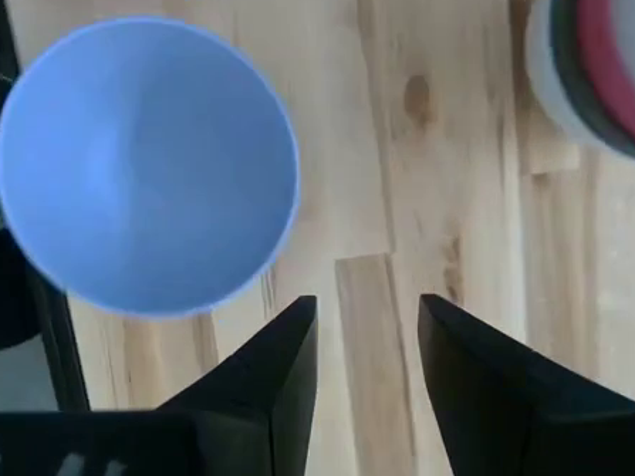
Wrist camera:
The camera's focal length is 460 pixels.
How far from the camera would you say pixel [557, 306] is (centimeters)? Estimated at 32.4 cm.
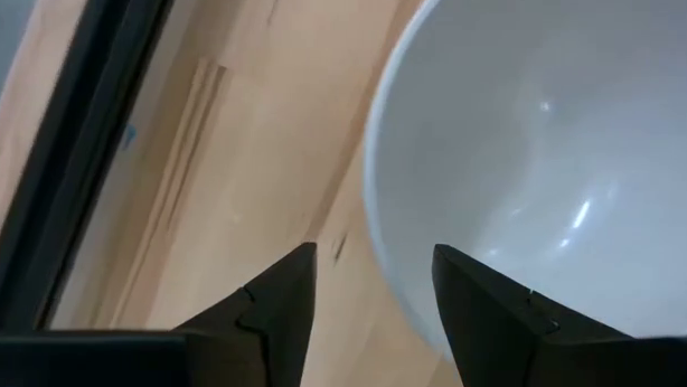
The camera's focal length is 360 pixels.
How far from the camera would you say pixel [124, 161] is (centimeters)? Estimated at 15.4 cm.
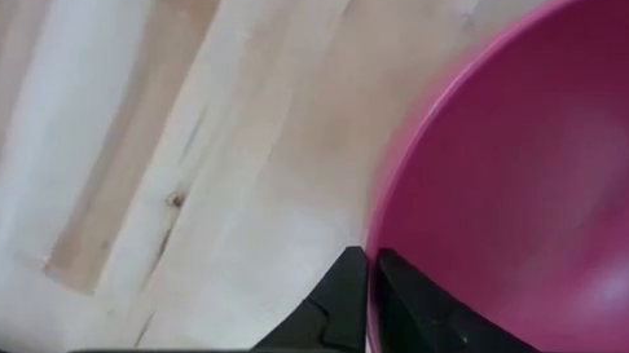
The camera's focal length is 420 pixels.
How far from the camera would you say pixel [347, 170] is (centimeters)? Estimated at 19.1 cm.
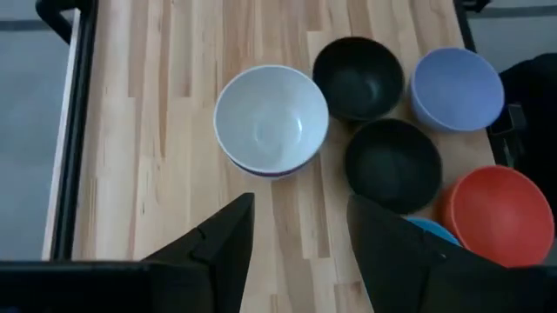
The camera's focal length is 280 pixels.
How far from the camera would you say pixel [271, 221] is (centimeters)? Estimated at 46.3 cm.
